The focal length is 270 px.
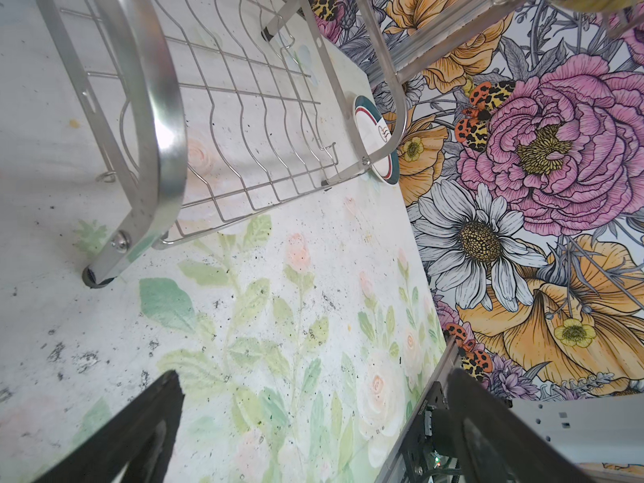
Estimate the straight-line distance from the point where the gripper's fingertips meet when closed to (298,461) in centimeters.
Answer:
22.7

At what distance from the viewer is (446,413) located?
463 mm

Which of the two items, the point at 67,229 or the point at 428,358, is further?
the point at 428,358

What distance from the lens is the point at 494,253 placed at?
0.679 meters

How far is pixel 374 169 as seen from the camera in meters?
0.546

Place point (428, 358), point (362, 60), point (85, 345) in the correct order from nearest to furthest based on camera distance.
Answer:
point (85, 345), point (428, 358), point (362, 60)

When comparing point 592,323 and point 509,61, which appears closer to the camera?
point 592,323

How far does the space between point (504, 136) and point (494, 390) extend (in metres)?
0.592

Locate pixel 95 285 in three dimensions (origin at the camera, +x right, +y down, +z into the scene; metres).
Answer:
(-0.147, 0.026, 0.174)

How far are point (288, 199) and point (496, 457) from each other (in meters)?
0.304

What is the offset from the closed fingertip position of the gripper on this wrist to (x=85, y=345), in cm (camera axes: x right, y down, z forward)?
(-14.4, 1.2, 6.9)

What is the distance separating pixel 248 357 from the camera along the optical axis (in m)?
0.251

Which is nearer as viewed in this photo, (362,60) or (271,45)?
(271,45)

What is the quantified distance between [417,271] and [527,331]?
28.7cm

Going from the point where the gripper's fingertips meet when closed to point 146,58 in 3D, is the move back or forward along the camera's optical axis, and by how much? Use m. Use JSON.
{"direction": "back", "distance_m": 0.017}

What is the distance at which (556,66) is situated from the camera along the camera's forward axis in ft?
1.908

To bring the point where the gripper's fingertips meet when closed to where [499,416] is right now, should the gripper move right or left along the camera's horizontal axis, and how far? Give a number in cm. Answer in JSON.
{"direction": "right", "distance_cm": 5.1}

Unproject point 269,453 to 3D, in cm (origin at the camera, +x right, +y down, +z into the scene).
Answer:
(-4.7, 17.6, 24.4)

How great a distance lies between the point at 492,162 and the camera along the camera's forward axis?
26.11 inches

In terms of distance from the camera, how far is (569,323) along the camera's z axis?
2.004 ft

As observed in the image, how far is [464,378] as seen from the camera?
0.306 ft

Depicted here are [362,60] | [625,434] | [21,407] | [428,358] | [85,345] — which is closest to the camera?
[21,407]

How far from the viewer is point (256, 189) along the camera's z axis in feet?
1.013

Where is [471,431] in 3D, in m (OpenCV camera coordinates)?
(0.047, 0.056, 0.088)

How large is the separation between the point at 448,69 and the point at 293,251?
0.683 m

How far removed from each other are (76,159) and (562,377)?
35.55 inches

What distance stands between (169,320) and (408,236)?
56.6 centimetres
